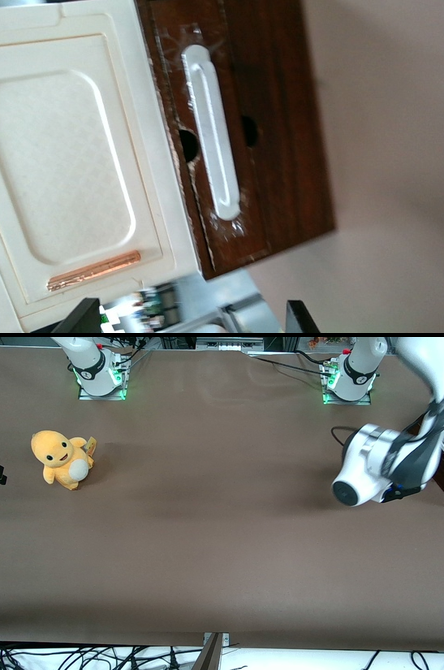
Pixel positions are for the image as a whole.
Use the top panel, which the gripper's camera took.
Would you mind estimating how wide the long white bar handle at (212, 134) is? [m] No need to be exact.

0.03 meters

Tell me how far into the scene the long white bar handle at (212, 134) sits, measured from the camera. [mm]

373 millimeters

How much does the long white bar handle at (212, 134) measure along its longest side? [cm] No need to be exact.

21 centimeters

